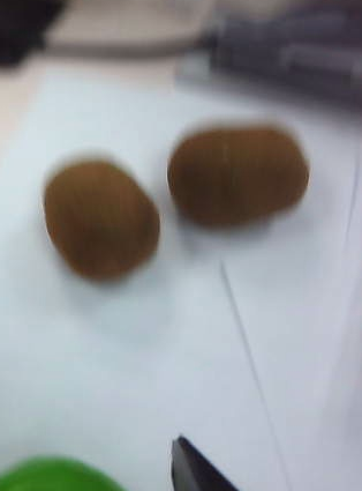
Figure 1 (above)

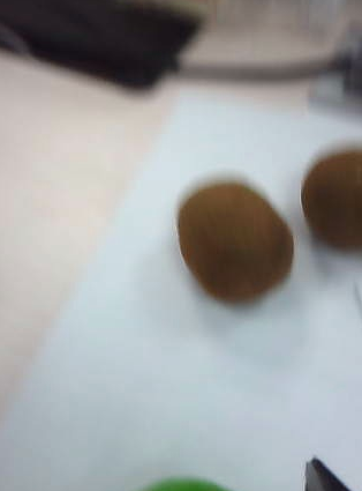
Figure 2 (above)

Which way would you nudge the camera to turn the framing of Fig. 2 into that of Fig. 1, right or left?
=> right
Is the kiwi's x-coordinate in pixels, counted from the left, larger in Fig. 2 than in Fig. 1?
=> yes
